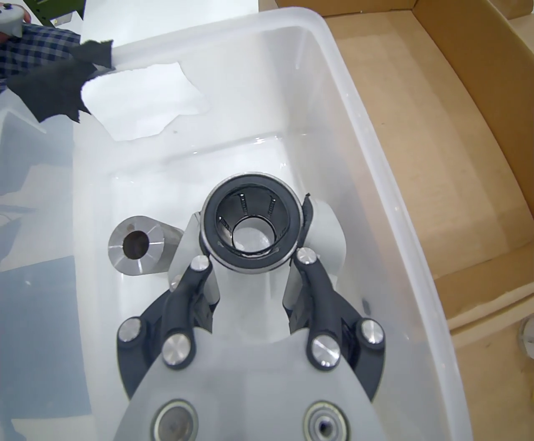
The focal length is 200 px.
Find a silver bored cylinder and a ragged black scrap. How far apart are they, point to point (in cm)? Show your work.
Silver bored cylinder: pixel (135, 251), depth ≈ 12.9 cm
Ragged black scrap: pixel (54, 83), depth ≈ 10.4 cm
Difference across the image ≈ 10.5 cm
Depth difference = 12.9 - 10.4 = 2.5 cm
Total distance = √(difference across the image² + depth difference²) = √(10.5² + 2.5²) = 10.8 cm
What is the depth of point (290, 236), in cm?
10.2
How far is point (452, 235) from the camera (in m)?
0.162
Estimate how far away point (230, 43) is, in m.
0.107
